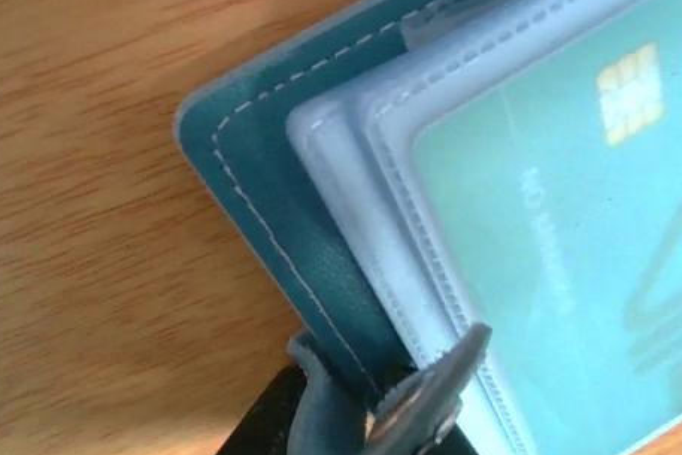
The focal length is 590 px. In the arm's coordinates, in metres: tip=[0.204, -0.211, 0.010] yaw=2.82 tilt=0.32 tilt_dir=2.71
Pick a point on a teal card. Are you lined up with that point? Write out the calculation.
Teal card: at (599, 211)
Spot straight below the gripper: (348, 399)
Offset right in the picture ≈ 0.033 m
Offset up in the picture ≈ 0.035 m
Picture right, in the arm's axes = (cos(yaw), sin(yaw)) = (cos(2.82), sin(2.82)) = (-0.949, 0.316)
Picture up, in the arm's axes = (-sin(yaw), cos(yaw)) = (-0.316, -0.949)
Move = offset right · picture right + offset up · picture up = 0.033 · (-0.949, 0.316) + 0.035 · (-0.316, -0.949) = (-0.042, -0.023) m
Goal = tip + move = (0.204, -0.211) + (-0.042, -0.023) = (0.162, -0.234) m
Distance to move = √((-0.042)² + (-0.023)²) = 0.048 m
Lined up (within 0.02 m)? 0.048 ≥ 0.02, so no
